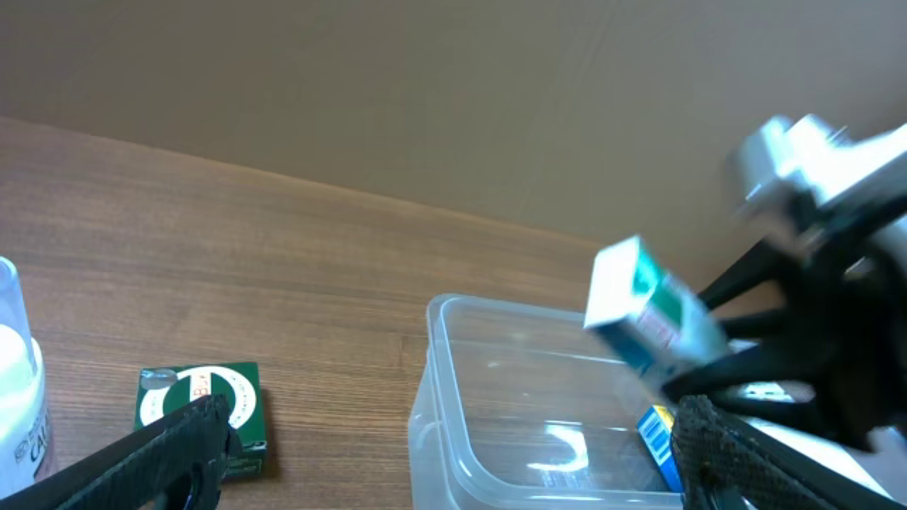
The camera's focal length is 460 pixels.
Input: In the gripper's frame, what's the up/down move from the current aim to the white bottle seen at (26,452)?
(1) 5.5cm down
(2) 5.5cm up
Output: 1
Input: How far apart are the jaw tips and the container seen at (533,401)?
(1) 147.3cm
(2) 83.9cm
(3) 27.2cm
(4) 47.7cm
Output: 3
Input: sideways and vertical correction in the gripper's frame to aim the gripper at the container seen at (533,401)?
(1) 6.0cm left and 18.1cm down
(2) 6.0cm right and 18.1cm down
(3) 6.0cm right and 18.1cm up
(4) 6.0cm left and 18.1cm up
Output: 2
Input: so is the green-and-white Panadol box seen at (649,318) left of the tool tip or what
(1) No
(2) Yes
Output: 1
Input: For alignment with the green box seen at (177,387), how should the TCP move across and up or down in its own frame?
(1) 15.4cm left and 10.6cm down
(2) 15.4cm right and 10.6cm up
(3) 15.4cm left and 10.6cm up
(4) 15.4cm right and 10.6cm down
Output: 1
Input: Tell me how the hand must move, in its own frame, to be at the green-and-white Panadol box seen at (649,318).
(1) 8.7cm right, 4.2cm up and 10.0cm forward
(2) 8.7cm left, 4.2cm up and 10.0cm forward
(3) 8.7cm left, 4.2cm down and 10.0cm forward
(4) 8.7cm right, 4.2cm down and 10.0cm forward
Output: 4
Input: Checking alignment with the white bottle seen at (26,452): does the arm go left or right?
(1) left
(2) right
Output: 1
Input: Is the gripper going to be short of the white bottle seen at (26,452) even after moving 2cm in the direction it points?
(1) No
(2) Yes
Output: 2
